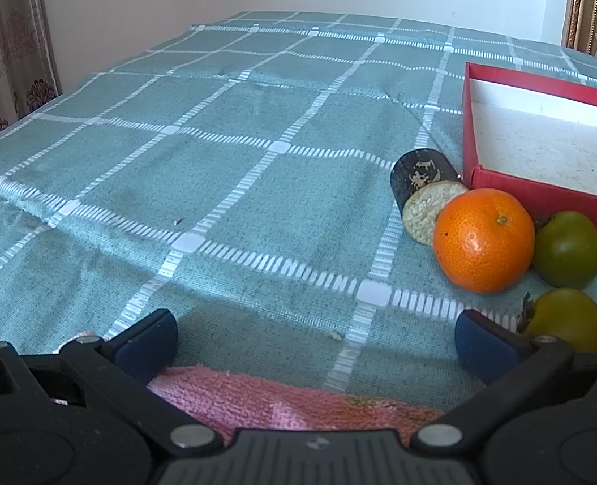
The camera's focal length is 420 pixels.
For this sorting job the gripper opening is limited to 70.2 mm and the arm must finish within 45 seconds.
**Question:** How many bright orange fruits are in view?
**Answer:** Just one.

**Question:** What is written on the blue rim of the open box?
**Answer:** The rim is red, not blue, and no writing is visible on it.

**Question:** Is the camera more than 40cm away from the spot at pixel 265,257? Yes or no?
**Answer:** no

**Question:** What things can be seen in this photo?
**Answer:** An orange fruit, green fruits, a dark-skinned cut piece of produce, a red-edged box and a pink towel are on a teal checked cloth, with gripper fingers in front.

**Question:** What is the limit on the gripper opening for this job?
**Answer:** The gripper opening is limited to 70.2 mm.

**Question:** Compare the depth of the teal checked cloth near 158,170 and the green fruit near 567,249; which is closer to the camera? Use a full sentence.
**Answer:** When the teal checked cloth near 158,170 and the green fruit near 567,249 are compared by distance to the camera, the closer is the green fruit.

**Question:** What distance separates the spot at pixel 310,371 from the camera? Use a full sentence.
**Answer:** The distance from the camera to the spot at pixel 310,371 is 13.8cm.

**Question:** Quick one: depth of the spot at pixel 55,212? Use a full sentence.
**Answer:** Looking through the camera, the spot at pixel 55,212 is about 21.0cm away.

